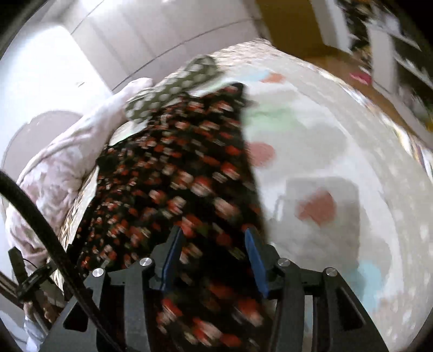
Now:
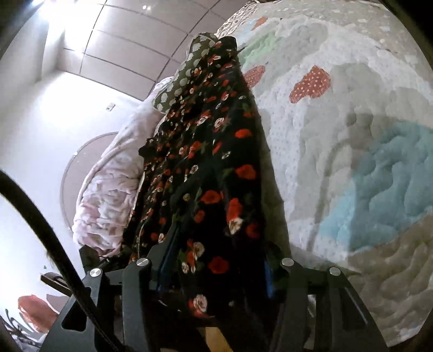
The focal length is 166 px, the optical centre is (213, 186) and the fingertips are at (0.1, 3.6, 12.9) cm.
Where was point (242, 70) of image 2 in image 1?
[246, 135]
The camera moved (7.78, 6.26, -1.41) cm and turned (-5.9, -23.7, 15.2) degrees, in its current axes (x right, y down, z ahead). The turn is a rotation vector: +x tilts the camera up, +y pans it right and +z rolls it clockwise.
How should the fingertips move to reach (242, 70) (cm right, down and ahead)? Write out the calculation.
In image 1: (246, 135)
Lens distortion: too large to triangulate
Estimated depth ≈ 23.4 cm
Right of the camera ≈ 4.9 cm
Down from the camera ≈ -19.9 cm
From the fingertips = (right, down, depth) - fingertips = (4.9, -19.9, 23.4) - (0.1, 3.6, 12.9) = (4.8, -23.5, 10.5) cm
Between the fingers? no
